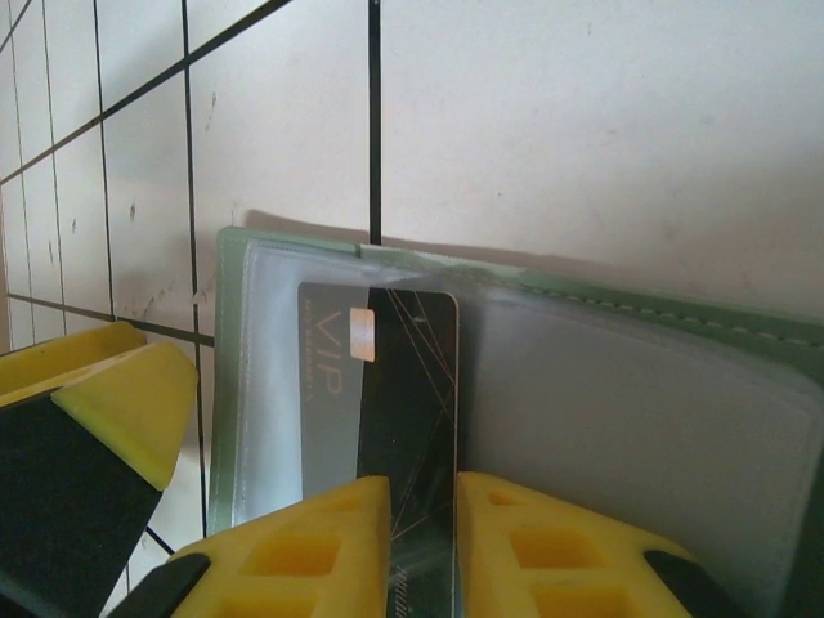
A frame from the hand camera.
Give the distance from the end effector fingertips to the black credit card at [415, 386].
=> approximately 23mm
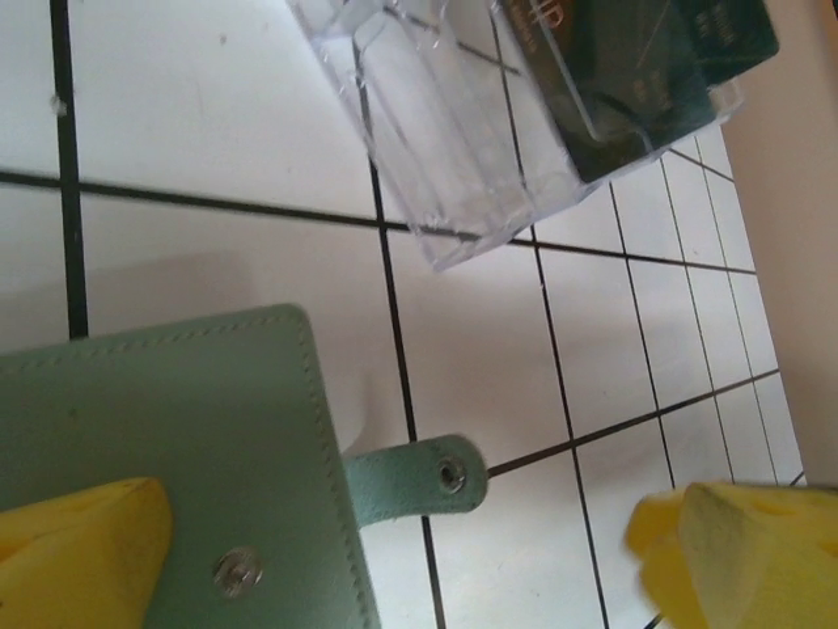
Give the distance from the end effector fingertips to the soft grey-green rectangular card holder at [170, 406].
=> approximately 53mm
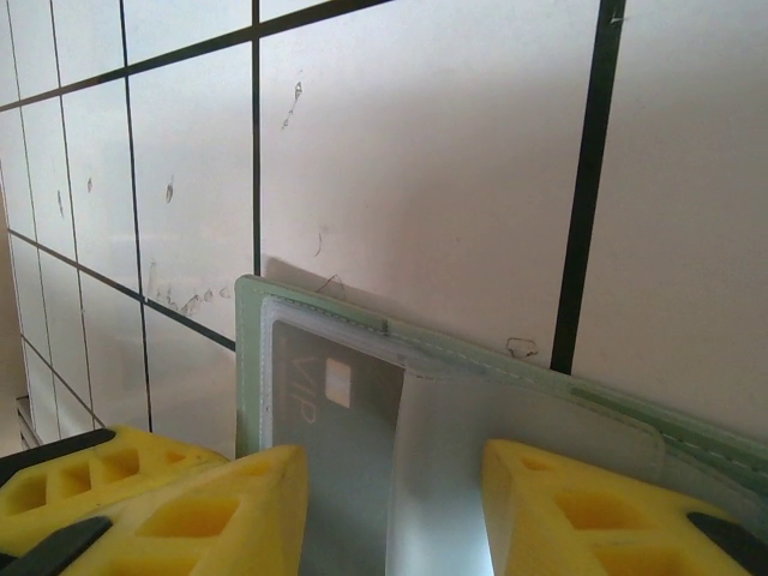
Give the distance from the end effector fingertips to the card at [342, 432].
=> approximately 30mm
